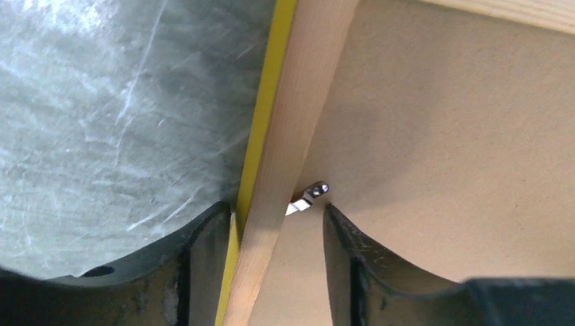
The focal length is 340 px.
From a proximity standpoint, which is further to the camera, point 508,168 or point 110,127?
point 508,168

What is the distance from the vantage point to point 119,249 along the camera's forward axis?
15.8 cm

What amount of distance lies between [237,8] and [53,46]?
0.051 meters

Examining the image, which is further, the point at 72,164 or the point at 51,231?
the point at 51,231

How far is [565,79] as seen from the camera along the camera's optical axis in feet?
0.403

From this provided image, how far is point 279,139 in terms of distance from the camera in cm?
10.6

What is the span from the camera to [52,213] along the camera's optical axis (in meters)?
0.135

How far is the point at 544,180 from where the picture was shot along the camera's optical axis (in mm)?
166

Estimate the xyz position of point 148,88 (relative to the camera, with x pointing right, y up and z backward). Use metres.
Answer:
(-0.043, 0.023, -0.107)

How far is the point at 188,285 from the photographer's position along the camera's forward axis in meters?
0.088

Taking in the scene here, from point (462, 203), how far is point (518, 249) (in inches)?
3.33

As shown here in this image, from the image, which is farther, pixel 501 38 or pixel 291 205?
pixel 291 205

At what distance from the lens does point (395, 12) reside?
0.315ft

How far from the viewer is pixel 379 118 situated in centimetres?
12.2

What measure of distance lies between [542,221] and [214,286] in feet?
0.620

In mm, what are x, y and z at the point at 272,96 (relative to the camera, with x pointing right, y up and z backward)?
(-4, 19, -98)

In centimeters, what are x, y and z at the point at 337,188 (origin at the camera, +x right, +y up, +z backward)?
(2.1, -1.0, -14.3)

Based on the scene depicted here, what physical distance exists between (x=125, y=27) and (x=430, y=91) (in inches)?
3.79

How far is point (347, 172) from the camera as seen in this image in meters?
0.138

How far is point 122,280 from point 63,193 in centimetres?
8.2

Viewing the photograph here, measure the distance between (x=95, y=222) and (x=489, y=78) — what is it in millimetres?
161
